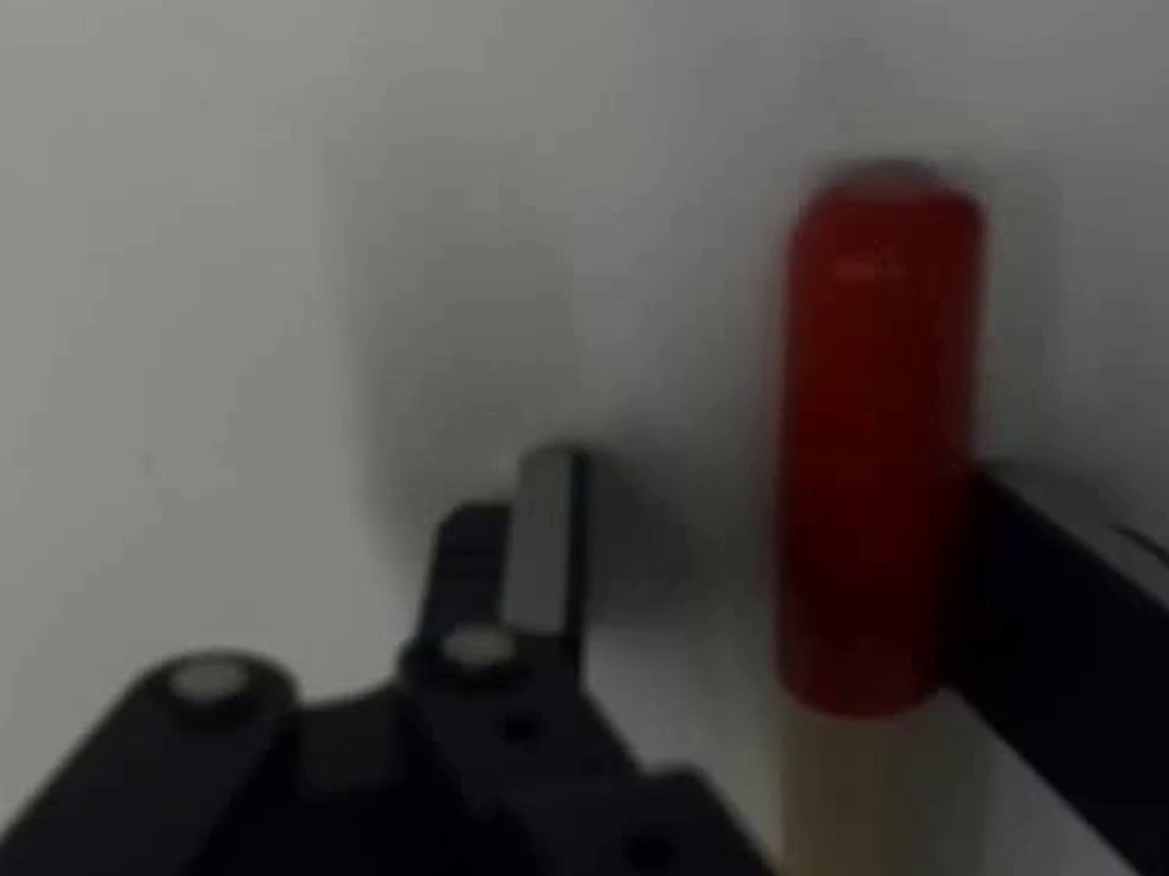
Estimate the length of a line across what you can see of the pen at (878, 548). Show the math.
True span ≈ 1.6 cm
Edges: (777, 543), (959, 553)
Apparent span = √((959 - 777)² + (553 - 543)²) = 182 px
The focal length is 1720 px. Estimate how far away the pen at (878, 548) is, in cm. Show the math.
Distance from the camera = focal length · true span / apparent span = 1720 · 1.6 / 182 = 15.1 cm
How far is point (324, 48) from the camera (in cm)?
15.4
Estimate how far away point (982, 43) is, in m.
0.149
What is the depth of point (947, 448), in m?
0.150
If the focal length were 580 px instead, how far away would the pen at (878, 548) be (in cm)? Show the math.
Distance from the camera = focal length · true span / apparent span = 580 · 1.6 / 182 = 5.1 cm
